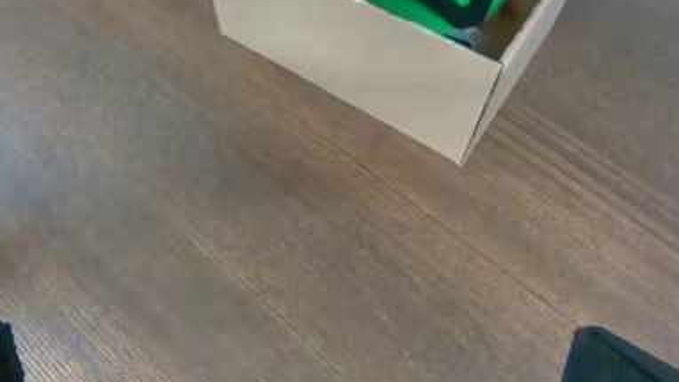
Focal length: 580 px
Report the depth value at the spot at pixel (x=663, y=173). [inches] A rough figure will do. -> 14 inches.
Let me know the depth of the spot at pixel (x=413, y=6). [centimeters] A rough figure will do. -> 32 centimeters.
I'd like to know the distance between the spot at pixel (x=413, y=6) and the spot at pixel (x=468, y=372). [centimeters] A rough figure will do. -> 20 centimeters.
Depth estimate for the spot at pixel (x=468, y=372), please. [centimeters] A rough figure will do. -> 31 centimeters.
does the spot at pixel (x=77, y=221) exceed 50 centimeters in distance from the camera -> No.
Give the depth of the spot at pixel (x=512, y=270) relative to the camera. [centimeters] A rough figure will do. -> 34 centimeters.
